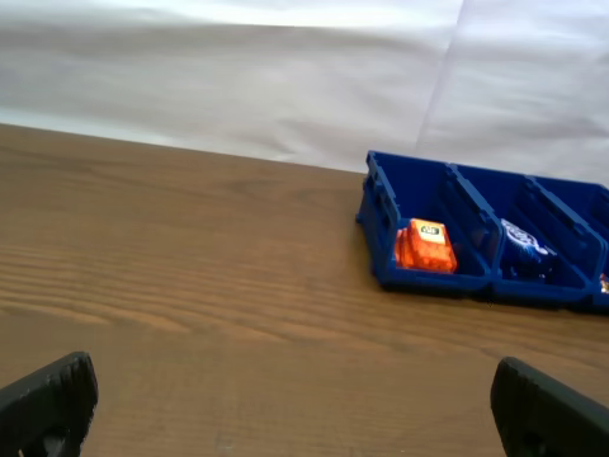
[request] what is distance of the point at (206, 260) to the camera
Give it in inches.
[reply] 15.3
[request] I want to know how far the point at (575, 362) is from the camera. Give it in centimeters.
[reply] 36.3
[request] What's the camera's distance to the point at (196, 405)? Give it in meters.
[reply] 0.262
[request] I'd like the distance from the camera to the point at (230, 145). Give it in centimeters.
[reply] 59.7
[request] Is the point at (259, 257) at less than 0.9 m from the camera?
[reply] Yes
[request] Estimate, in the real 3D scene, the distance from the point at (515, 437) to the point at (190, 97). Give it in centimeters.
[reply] 56.1
